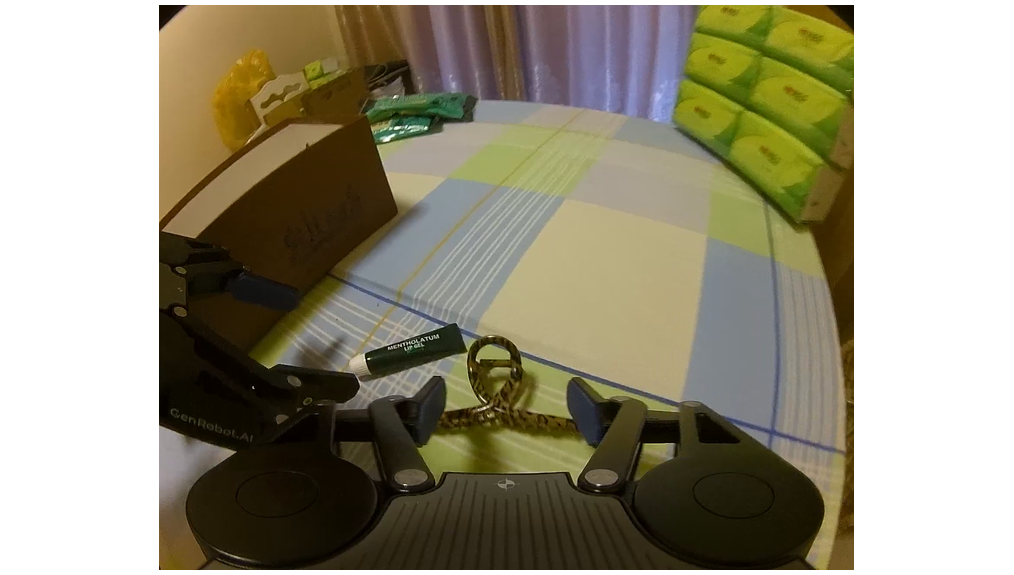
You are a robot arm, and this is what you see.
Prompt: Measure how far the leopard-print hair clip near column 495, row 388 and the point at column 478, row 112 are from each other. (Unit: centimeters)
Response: approx. 49.7 centimeters

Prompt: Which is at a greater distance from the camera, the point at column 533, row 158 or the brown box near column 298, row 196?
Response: the point at column 533, row 158

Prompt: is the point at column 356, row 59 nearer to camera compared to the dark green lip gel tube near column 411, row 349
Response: no

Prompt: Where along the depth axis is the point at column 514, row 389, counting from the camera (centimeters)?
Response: approx. 19.0 centimeters

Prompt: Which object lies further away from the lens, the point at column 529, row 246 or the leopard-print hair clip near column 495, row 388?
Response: the point at column 529, row 246

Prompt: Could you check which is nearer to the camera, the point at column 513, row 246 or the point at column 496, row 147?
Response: the point at column 513, row 246

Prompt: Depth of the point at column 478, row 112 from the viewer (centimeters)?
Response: approx. 50.2 centimeters

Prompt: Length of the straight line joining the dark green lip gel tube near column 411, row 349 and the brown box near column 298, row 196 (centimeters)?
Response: approx. 16.5 centimeters

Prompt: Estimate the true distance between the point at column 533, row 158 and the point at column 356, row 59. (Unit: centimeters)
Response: approx. 185.7 centimeters

